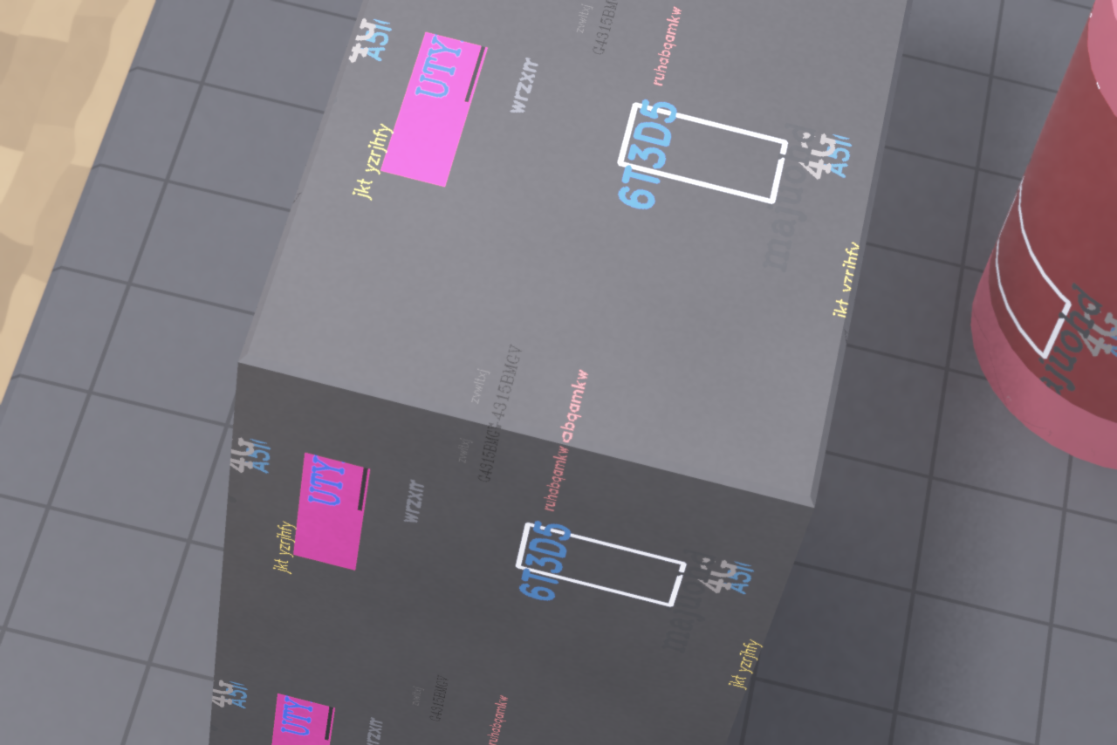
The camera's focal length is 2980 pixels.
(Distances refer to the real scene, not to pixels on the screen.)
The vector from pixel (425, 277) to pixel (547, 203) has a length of 0.7 inches.
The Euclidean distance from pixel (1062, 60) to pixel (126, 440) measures 9.1 inches.
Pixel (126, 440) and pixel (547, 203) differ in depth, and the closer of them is pixel (547, 203).
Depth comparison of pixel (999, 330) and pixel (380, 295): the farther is pixel (999, 330).
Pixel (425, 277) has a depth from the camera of 13.2 inches.
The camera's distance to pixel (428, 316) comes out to 13.0 inches.
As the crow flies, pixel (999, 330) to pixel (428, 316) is 11.3 inches.
